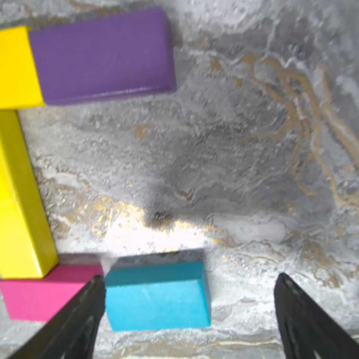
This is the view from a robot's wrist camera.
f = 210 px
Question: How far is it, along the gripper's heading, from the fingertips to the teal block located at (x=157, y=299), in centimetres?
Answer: 0.9 cm.

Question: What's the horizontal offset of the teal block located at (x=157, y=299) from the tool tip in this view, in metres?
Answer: Left: 0.019 m.

